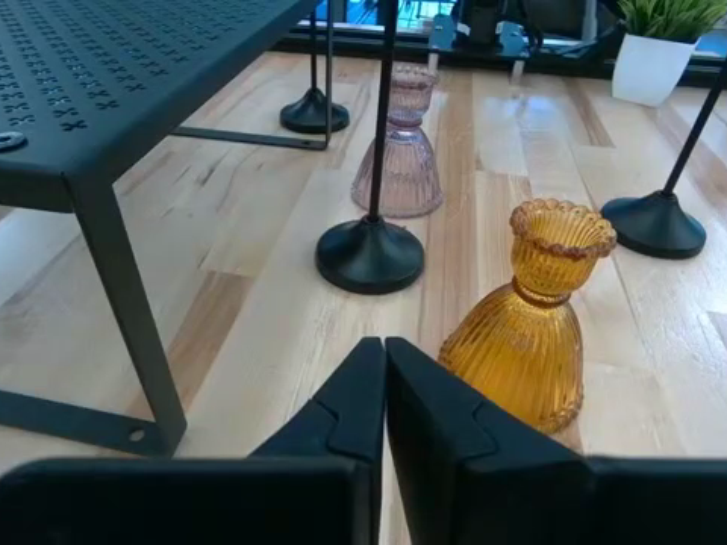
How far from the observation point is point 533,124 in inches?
20.88

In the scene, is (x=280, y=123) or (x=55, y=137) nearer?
(x=55, y=137)

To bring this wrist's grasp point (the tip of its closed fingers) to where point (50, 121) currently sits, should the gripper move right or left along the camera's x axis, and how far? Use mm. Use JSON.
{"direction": "left", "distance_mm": 91}

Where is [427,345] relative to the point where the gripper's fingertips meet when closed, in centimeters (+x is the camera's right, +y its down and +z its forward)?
(3.0, 2.0, 16.2)

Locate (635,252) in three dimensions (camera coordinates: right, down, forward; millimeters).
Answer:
(191, -14, 352)

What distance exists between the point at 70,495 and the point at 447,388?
0.06 metres

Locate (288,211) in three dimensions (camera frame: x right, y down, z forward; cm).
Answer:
(-5.7, -4.7, 37.3)

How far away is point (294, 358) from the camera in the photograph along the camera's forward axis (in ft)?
0.85

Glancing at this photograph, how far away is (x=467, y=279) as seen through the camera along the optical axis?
1.047 feet

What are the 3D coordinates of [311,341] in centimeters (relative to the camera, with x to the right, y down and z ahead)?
(-2.9, 3.8, 26.8)

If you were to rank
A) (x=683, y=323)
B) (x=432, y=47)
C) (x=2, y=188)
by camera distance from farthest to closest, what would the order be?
(x=432, y=47), (x=683, y=323), (x=2, y=188)

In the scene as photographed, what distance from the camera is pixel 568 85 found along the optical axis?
2.090 ft

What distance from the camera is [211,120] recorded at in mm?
504

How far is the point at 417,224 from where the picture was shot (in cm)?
36.7

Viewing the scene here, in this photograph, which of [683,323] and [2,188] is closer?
[2,188]

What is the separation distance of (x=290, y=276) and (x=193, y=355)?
82 mm

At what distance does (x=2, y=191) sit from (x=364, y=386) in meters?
0.10

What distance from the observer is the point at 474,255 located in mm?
341

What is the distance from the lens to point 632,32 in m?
0.56

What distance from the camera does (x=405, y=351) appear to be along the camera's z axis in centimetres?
9.6

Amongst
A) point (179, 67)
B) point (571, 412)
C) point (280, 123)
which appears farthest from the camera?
point (280, 123)

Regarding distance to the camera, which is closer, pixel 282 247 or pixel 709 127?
pixel 282 247

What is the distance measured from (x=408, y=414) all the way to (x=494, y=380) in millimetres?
156

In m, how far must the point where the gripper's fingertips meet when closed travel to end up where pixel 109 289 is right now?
0.08

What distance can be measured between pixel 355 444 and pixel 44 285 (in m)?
0.30

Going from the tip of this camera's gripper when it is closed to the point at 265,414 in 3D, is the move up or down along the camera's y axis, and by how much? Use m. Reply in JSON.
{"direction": "down", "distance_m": 0.047}

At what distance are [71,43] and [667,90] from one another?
613mm
